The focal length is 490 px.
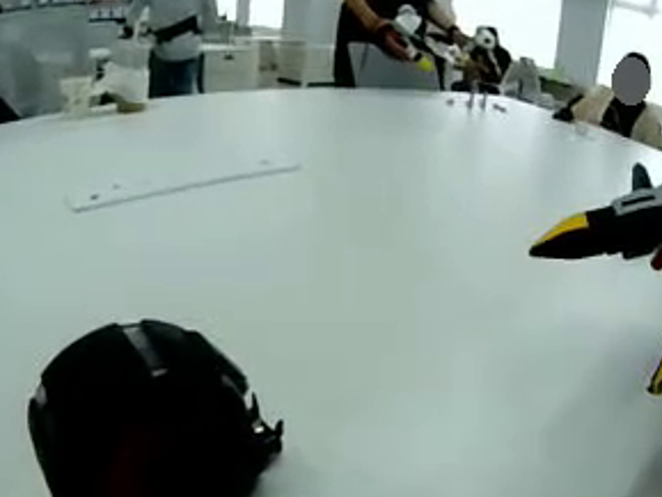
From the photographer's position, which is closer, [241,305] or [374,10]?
[241,305]

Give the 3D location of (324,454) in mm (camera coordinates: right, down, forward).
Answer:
(-3, 107, 237)

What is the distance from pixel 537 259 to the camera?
48.8 cm

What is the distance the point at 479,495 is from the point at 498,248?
1.076 feet

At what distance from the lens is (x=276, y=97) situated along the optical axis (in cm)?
124.4

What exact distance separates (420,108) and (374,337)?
3.701 ft

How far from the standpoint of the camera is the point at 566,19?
4575 millimetres

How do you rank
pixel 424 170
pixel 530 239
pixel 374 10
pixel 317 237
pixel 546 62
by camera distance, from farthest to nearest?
1. pixel 546 62
2. pixel 374 10
3. pixel 424 170
4. pixel 530 239
5. pixel 317 237

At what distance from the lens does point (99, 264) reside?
1.257 ft

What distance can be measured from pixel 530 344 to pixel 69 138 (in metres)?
0.802

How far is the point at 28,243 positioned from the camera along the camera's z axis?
15.90 inches

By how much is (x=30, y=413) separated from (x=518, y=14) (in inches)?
241.69

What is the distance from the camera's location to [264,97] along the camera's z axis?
122.8 centimetres

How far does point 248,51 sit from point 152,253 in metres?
3.985

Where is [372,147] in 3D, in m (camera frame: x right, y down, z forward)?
(0.073, -0.176, 0.832)

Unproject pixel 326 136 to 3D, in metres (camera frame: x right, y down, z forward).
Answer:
(-0.007, -0.208, 0.880)

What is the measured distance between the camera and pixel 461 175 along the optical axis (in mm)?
750

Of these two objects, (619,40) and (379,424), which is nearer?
(379,424)

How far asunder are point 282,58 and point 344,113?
16.510 feet

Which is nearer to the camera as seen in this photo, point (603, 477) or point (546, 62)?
point (603, 477)

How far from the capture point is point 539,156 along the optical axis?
0.983m

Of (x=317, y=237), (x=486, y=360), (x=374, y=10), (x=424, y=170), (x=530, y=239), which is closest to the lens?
(x=486, y=360)

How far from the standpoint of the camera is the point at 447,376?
0.995 ft
